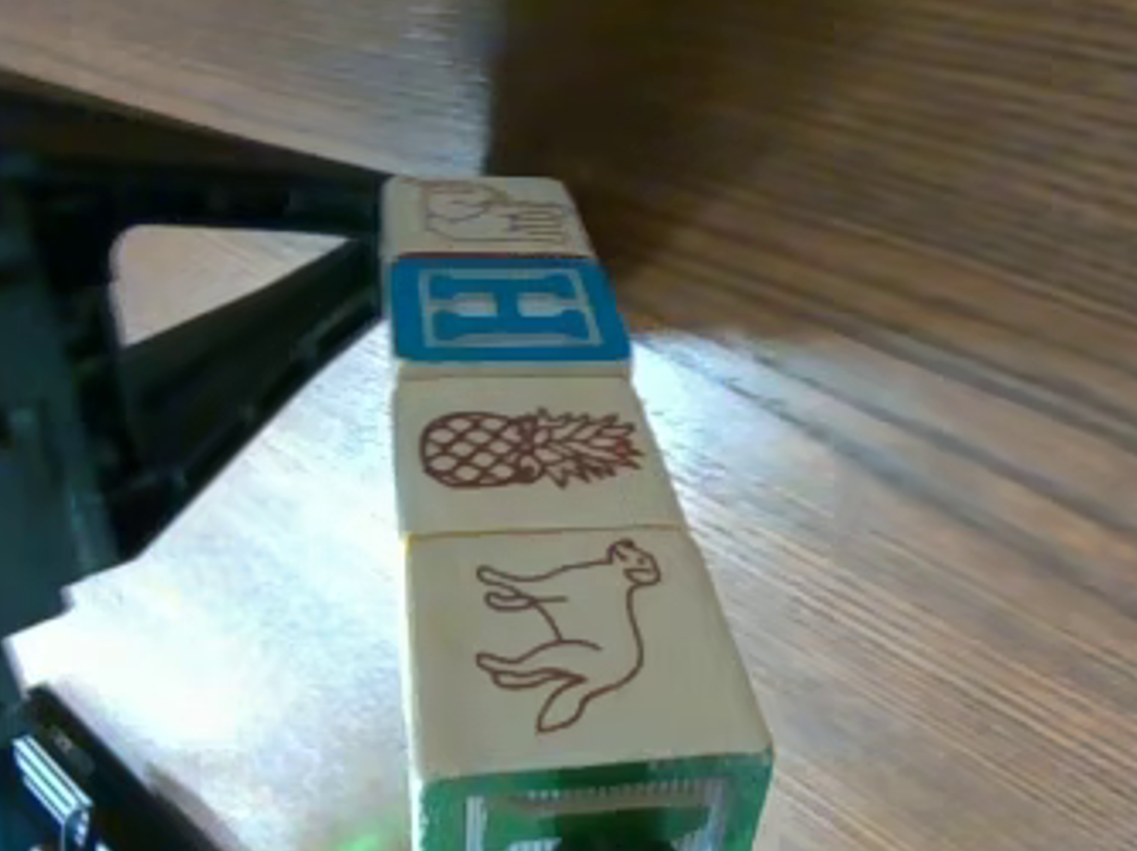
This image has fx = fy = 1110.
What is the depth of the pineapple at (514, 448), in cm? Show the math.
Actual span ≈ 2.4 cm
Edges: (420, 452), (634, 444)
Span in pixels = sqrt((634 - 420)^2 + (452 - 444)^2) = 214 px
Depth = focal length * actual span / span in pixels = 1110 * 2.4 / 214 = 12.4 cm
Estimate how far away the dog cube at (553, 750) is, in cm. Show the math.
Actual span ≈ 2.9 cm
Edges: (413, 758), (766, 738)
Span in pixels = sqrt((766 - 413)^2 + (758 - 738)^2) = 354 px
Depth = focal length * actual span / span in pixels = 1110 * 2.9 / 354 = 9.1 cm
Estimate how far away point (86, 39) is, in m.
0.274
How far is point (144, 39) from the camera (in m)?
0.255
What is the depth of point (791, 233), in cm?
15.9
